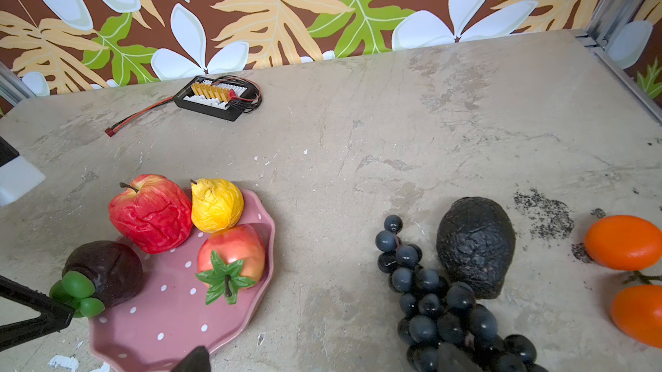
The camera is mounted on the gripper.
Q1. If a radar at the camera scanned the scene, which of the dark purple fruit at pixel (x=517, y=344) or the red apple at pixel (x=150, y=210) would give the longer echo delay?
A1. The red apple.

Q2. Where should a text box go to avoid covering the rough dark avocado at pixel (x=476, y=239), right or left?
A2. Left.

Q3. Which way does the rough dark avocado slide in the picture if it's pulled toward the red apple, left or right?
A3. Left.

Q4. Suppose a depth sensor read the red apple as exactly as far away as the dark purple fruit at pixel (x=517, y=344), and the reading for the dark purple fruit at pixel (x=517, y=344) was accurate. Was the reading for the red apple too low or too high?
A4. Too low.

Q5. To carry the dark purple fruit at pixel (x=517, y=344) over to the red apple, should the arm head toward the right side of the frame?
A5. No.

Q6. If y coordinates were measured upward from the bottom edge of the photo, which of the dark purple fruit at pixel (x=517, y=344) or the rough dark avocado would have the smaller y?
A6. The dark purple fruit.

